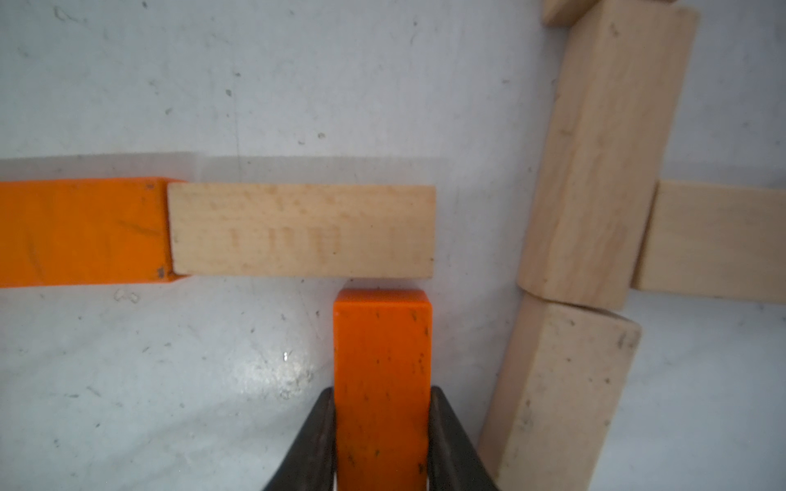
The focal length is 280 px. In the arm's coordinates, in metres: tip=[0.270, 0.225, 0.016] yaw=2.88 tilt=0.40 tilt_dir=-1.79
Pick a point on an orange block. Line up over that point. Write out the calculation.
Orange block: at (382, 340)
Where the gripper would land: (384, 402)
Offset right in the picture ≈ -0.001 m
Offset up in the picture ≈ 0.026 m
Picture right, in the arm's axes = (cos(yaw), sin(yaw)) = (cos(2.88), sin(2.88)) = (-0.966, 0.259)
Picture up, in the arm's axes = (-sin(yaw), cos(yaw)) = (-0.259, -0.966)
Move = offset right · picture right + offset up · picture up = -0.001 · (-0.966, 0.259) + 0.026 · (-0.259, -0.966) = (-0.006, -0.025) m
New position = tip + move = (0.270, 0.225) + (-0.006, -0.025) = (0.264, 0.200) m
Distance to move = √((-0.006)² + (-0.025)²) = 0.026 m
Lined up to begin with (within 0.02 m)? 0.026 ≥ 0.02, so no
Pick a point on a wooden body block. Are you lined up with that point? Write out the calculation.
Wooden body block: at (301, 232)
Where the gripper would land: (384, 402)
Offset right in the picture ≈ -0.024 m
Offset up in the picture ≈ 0.055 m
Picture right, in the arm's axes = (cos(yaw), sin(yaw)) = (cos(2.88), sin(2.88)) = (-0.966, 0.259)
Picture up, in the arm's axes = (-sin(yaw), cos(yaw)) = (-0.259, -0.966)
Move = offset right · picture right + offset up · picture up = -0.024 · (-0.966, 0.259) + 0.055 · (-0.259, -0.966) = (0.009, -0.059) m
New position = tip + move = (0.270, 0.225) + (0.009, -0.059) = (0.279, 0.166) m
Distance to move = √(0.009² + (-0.059)²) = 0.060 m
Lined up (within 0.02 m)? 0.060 ≥ 0.02, so no
